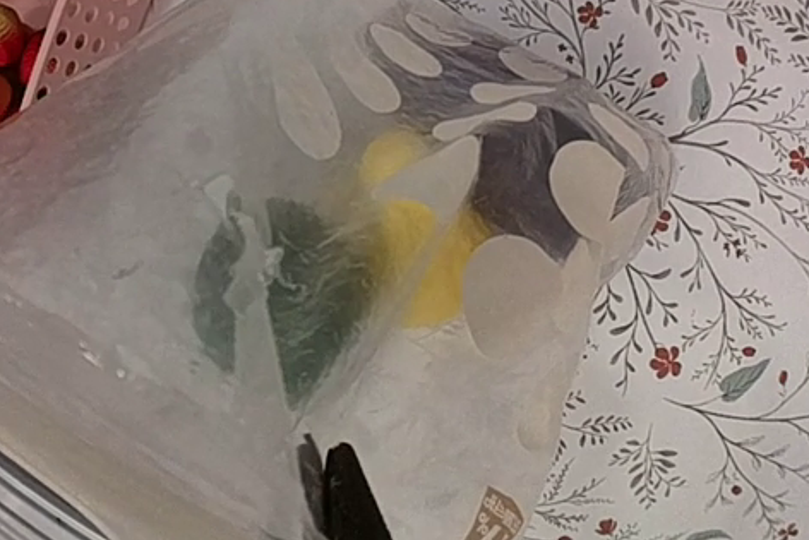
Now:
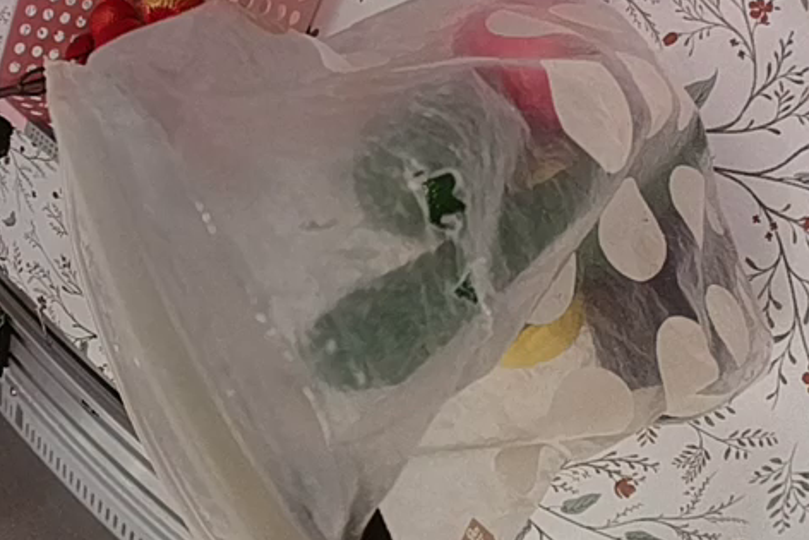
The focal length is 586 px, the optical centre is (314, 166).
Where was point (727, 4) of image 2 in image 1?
[555, 10]
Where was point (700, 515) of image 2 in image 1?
[564, 499]
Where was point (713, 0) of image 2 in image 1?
[541, 7]
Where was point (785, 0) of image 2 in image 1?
[616, 4]
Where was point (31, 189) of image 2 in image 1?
out of view
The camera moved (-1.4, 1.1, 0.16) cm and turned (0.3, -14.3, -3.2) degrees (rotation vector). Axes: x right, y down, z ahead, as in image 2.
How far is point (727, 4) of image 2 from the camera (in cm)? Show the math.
Same point in image 1: (555, 10)
Lens distortion: too large to triangulate
Estimated depth ≈ 22.6 cm
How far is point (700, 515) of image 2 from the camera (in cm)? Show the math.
Same point in image 1: (564, 499)
Lens distortion: too large to triangulate
Estimated depth ≈ 22.2 cm
